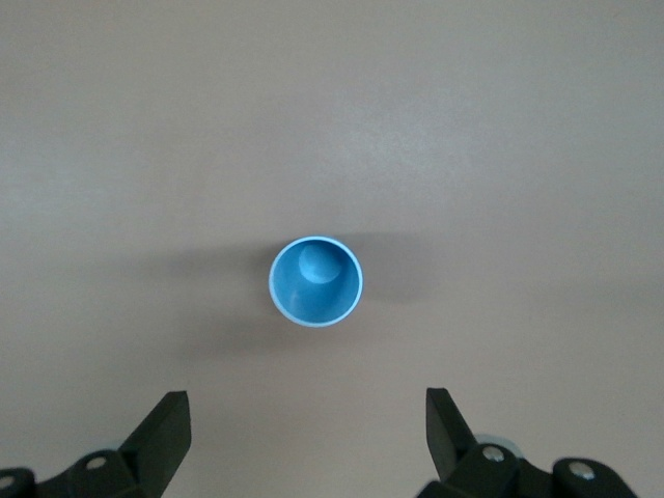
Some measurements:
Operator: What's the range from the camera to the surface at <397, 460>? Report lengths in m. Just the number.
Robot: 0.476
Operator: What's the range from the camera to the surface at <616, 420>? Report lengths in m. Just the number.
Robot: 0.464
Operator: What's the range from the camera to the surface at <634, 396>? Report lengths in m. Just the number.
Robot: 0.460
